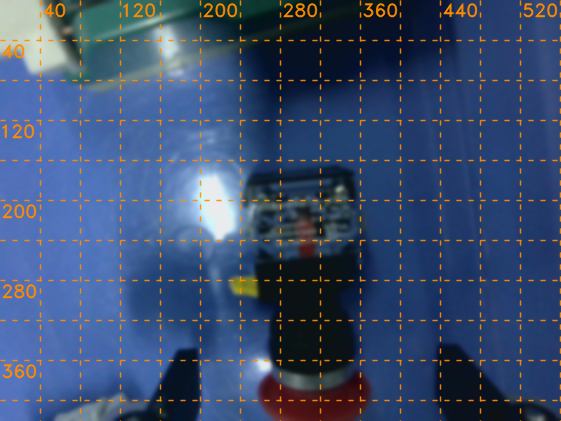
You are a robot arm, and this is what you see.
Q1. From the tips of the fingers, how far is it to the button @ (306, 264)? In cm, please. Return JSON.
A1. {"result_cm": 5.5}

